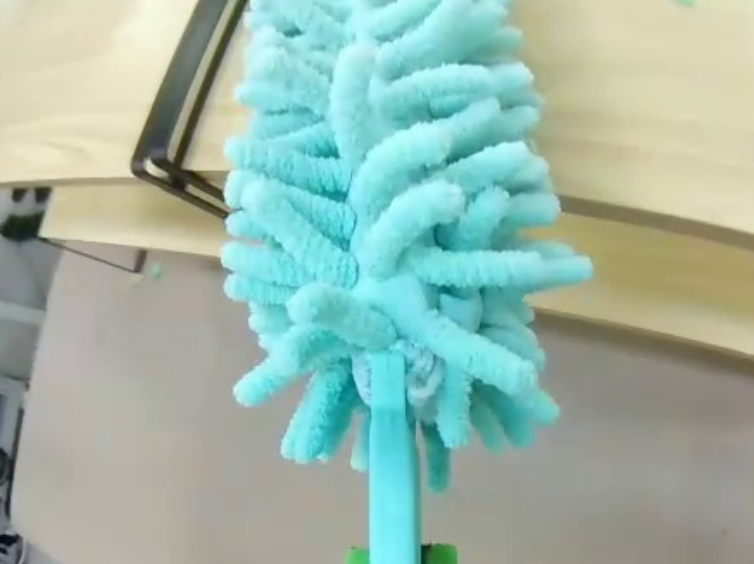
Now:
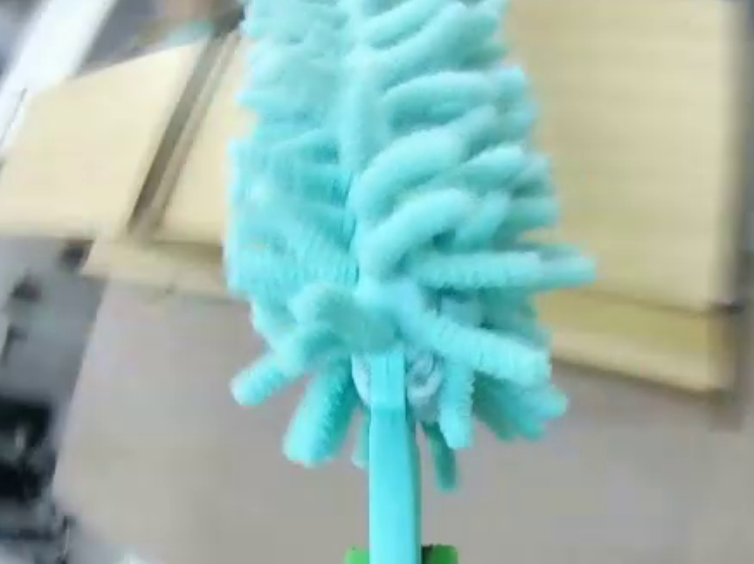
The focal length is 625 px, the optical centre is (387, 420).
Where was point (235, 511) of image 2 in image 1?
[253, 547]
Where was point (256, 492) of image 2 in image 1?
[280, 523]
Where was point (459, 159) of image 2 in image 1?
moved
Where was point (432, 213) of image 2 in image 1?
moved
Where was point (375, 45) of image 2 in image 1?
moved
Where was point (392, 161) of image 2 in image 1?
moved
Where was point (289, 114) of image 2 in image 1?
moved
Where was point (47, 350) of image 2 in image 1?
out of view
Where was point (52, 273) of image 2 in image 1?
out of view
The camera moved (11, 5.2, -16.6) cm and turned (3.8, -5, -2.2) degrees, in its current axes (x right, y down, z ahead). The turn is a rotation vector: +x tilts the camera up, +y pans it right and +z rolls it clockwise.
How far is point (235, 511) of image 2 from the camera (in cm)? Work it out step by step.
Same point in image 1: (253, 547)
Lens distortion: small
Corrected for the turn = (253, 547) rotated by (-3.8, 5, 2.2) degrees = (302, 584)
Parallax in y = 584 - 511 = 73 px
Pixels from centre = 584 - 420 = 164 px
Depth = (focal length * move down - pixels from centre * move ahead) / parallax = (625 * 5.2 - 164 * (-16.6)) / 73 = (3250 - (-2722.4)) / 73 = 5972.4 / 73 = 81.8 cm
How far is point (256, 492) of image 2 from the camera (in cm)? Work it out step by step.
Same point in image 1: (280, 523)
Lens distortion: small
Corrected for the turn = (280, 523) rotated by (-3.8, 5, 2.2) degrees = (330, 562)
Parallax in x = 330 - 256 = 74 px
Pixels from centre = 330 - 387 = -57 px
Depth = (focal length * move right - pixels from centre * move ahead) / parallax = (625 * 11 - (-57) * (-16.6)) / 74 = (6875 - 946.2) / 74 = 5928.8 / 74 = 80.1 cm
